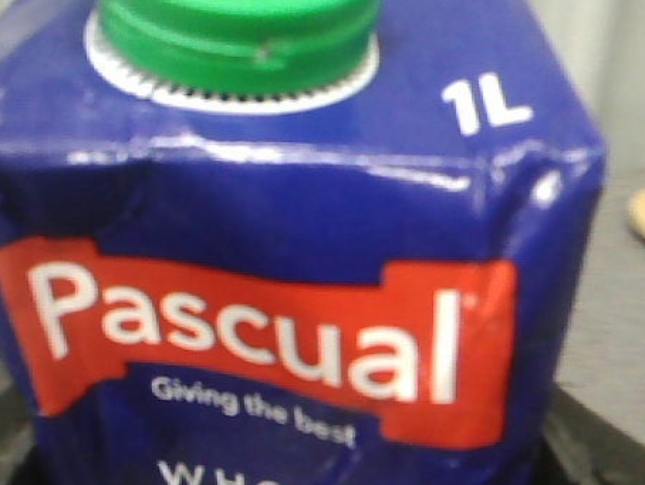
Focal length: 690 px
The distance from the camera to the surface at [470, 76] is 0.06 metres.
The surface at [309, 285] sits 0.06 metres from the camera.
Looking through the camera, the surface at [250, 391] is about 0.07 metres away.
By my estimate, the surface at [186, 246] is 0.06 metres from the camera.
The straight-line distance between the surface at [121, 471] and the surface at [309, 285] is 0.04 metres.
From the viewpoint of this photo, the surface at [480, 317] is 0.06 metres away.
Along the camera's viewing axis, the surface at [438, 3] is 0.07 metres out.
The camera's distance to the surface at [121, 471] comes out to 0.08 metres.
